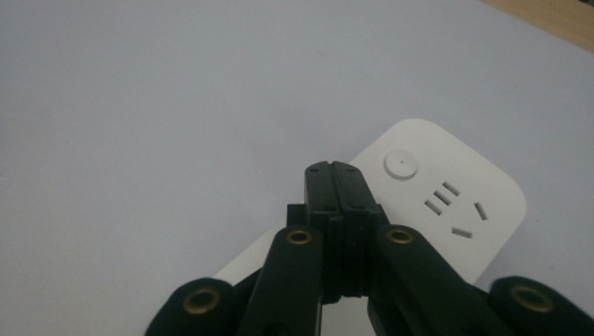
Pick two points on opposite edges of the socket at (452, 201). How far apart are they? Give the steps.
True span ≈ 6.5 cm
Opposite edges: (375, 141), (504, 241)
Span in pixels = √((504 - 375)² + (241 - 141)²) = 163 px
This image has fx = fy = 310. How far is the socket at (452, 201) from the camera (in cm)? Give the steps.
Depth = focal length × true span / span in pixels = 310 × 6.5 / 163 = 12.4 cm
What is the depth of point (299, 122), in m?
0.187
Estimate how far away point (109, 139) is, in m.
0.182
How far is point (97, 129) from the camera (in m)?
0.186
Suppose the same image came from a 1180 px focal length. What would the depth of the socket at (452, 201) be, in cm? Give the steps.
Depth = focal length × true span / span in pixels = 1180 × 6.5 / 163 = 47.1 cm
